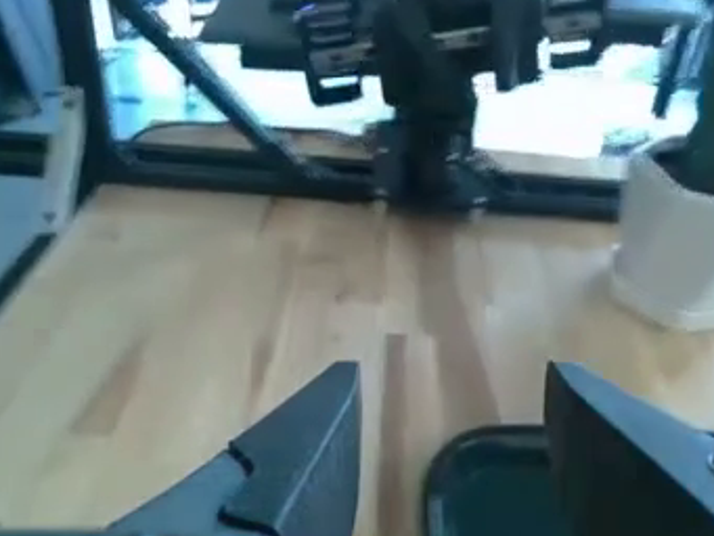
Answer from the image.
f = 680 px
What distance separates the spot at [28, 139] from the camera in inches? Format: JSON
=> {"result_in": 32.4}
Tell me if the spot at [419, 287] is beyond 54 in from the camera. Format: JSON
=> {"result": false}
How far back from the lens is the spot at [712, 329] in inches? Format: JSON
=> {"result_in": 24.1}
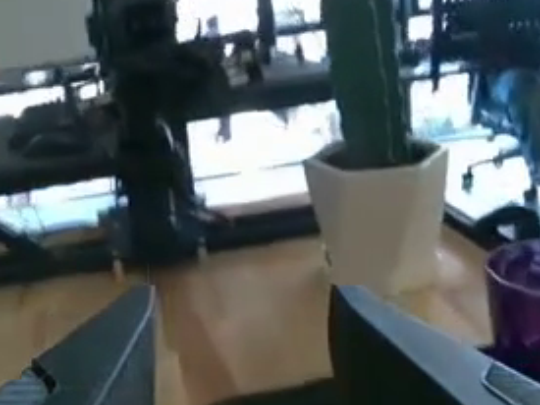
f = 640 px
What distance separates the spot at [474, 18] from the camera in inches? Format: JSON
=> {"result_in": 102.1}
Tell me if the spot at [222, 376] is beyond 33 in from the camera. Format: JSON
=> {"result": false}
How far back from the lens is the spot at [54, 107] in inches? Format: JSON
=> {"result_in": 52.8}
